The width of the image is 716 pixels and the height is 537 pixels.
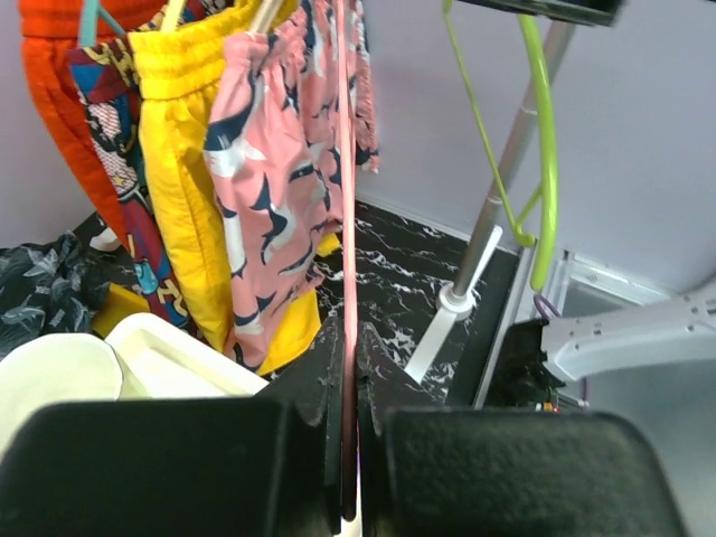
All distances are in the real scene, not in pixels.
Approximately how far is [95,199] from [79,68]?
0.674 feet

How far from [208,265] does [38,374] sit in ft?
0.700

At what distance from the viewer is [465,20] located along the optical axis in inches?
23.27

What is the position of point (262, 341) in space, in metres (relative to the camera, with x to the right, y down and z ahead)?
(-0.112, 0.080, 0.504)

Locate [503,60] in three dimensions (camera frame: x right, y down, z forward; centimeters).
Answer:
(20.3, -29.8, 60.9)

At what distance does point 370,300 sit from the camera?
2.374 feet

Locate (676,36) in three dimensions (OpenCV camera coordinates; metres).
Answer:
(0.369, -0.276, 0.504)

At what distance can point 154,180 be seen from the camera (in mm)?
382

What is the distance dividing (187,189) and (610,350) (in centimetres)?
45.1

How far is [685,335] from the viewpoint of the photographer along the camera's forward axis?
1.301 ft

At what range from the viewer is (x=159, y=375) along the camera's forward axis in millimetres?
379

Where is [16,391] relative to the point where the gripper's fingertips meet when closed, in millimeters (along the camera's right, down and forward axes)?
(-215, 55, 123)

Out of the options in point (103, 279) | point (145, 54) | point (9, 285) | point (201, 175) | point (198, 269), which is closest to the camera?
point (145, 54)

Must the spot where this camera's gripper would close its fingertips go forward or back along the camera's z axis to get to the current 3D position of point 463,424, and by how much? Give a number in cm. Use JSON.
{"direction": "back", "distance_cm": 10.9}

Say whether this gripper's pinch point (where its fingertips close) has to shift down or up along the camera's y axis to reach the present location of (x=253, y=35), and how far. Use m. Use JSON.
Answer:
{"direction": "up", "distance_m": 0.203}

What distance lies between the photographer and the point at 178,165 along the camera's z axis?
378 mm

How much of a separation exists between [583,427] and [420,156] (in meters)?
0.804

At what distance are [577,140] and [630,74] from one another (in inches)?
4.41

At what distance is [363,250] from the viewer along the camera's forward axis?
0.784 m

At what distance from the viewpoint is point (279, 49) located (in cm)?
38.3

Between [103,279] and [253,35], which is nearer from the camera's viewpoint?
[253,35]

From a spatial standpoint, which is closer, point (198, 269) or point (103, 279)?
point (198, 269)

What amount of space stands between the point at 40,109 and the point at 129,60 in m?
0.119

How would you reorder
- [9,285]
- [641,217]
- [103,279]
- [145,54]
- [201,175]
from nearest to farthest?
[145,54] → [201,175] → [9,285] → [103,279] → [641,217]

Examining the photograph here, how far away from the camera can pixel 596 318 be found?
1.550ft

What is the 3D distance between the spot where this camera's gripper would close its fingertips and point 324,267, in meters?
0.608

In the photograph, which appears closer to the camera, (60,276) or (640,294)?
(60,276)
